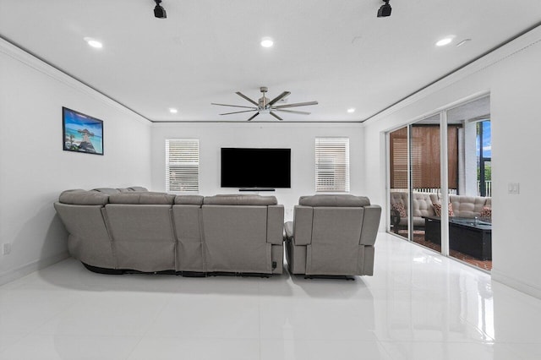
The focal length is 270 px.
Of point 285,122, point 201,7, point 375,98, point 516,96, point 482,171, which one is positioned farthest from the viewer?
point 285,122

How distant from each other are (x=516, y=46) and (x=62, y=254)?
6.33m

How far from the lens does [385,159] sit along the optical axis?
6176 mm

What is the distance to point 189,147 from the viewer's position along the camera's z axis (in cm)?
709

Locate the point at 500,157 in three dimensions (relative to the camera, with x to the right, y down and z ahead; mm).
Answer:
(2734, -267, 3160)

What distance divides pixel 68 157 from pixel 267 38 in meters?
3.43

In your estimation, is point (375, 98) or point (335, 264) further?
point (375, 98)

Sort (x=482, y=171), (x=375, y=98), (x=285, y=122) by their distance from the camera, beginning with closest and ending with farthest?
(x=482, y=171) → (x=375, y=98) → (x=285, y=122)

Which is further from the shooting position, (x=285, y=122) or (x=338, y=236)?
(x=285, y=122)

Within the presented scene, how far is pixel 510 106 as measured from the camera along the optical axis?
9.93 ft

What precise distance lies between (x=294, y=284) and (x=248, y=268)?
1.82 ft

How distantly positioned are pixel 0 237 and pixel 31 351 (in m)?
1.91

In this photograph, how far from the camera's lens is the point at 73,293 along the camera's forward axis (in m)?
2.72

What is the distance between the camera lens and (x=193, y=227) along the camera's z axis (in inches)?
119

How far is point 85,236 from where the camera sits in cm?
321

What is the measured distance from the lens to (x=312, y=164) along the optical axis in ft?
23.3

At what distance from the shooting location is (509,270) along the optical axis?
9.95 feet

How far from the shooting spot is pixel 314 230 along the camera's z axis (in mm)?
2982

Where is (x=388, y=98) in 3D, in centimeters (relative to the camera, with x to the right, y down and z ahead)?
(225, -155, 505)

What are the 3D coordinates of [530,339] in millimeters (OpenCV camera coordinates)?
(1935, 1186, 1975)

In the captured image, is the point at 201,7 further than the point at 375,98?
No

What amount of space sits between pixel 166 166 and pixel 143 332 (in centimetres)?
556

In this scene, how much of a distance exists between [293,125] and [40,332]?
6.11 metres
